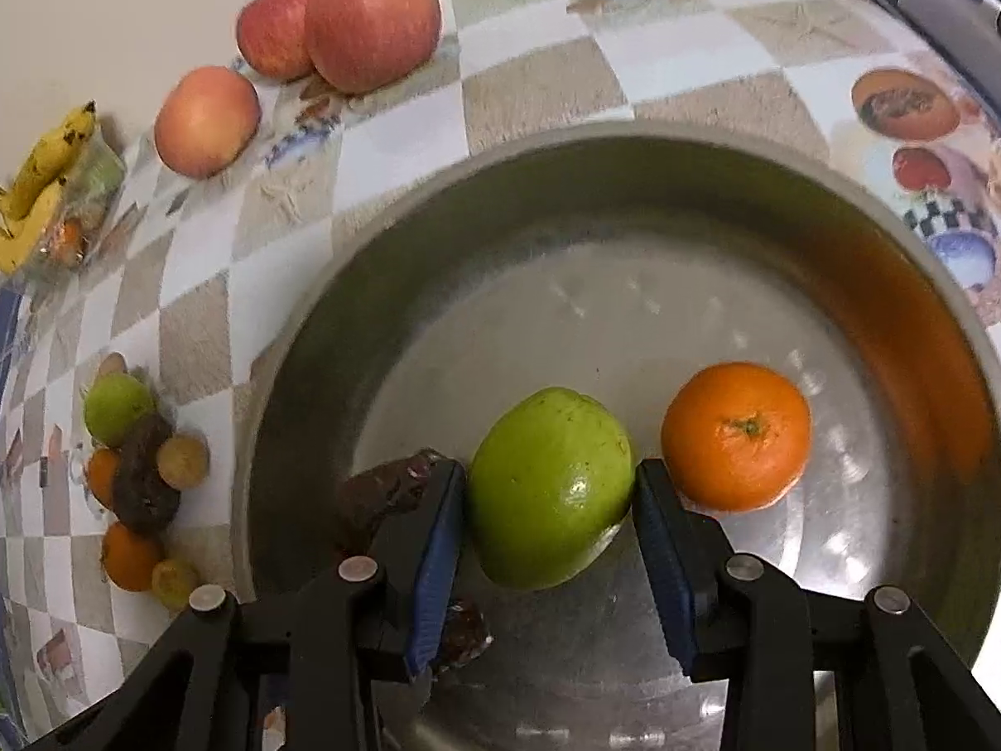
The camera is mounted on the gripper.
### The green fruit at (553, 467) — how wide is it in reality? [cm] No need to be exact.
about 4 cm

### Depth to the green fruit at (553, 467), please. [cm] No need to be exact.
about 10 cm

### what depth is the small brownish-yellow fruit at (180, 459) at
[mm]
about 166 mm

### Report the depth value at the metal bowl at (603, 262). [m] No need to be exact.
about 0.16 m

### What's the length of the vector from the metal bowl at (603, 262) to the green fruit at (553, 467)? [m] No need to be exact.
about 0.08 m

